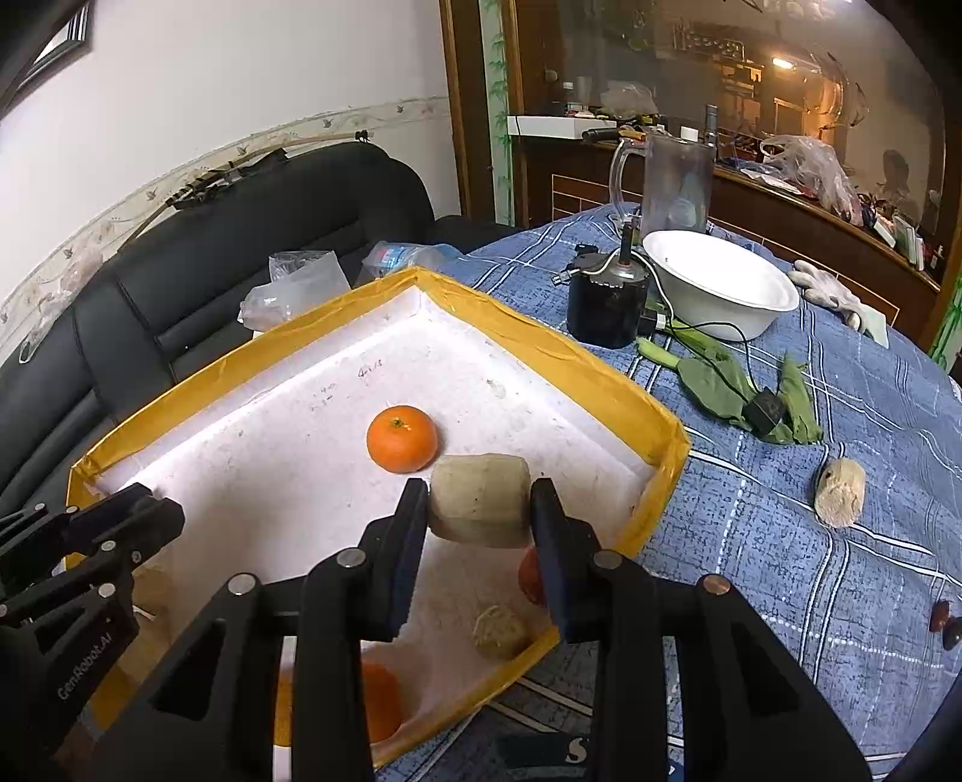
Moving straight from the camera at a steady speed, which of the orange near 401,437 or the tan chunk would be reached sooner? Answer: The tan chunk
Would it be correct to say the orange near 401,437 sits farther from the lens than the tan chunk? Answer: Yes
